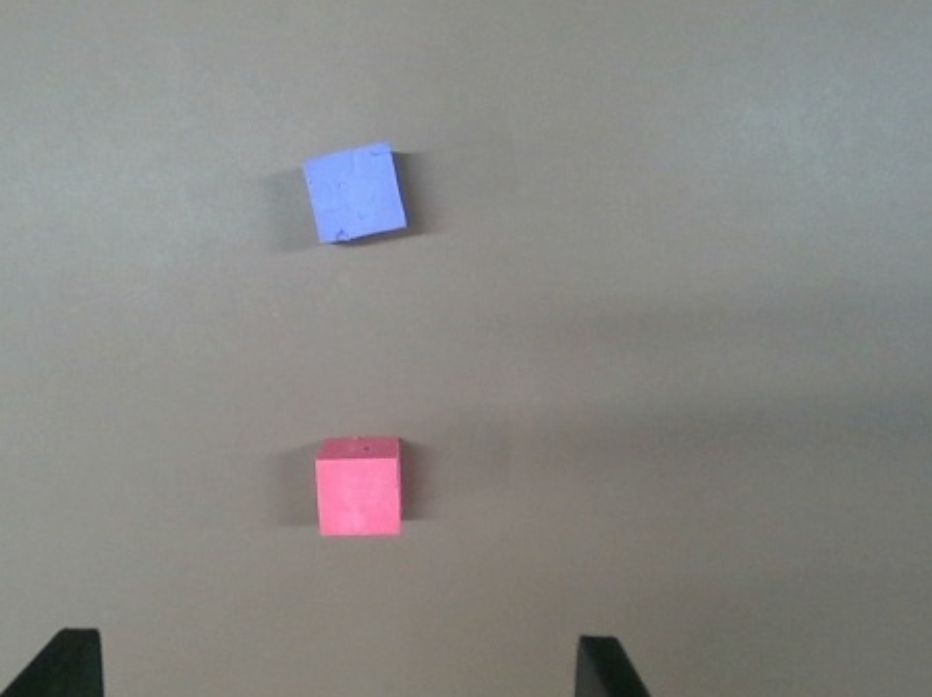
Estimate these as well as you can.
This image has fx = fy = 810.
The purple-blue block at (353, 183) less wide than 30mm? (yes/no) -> No.
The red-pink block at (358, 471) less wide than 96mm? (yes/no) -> Yes.
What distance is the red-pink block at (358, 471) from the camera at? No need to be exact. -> ~590mm.
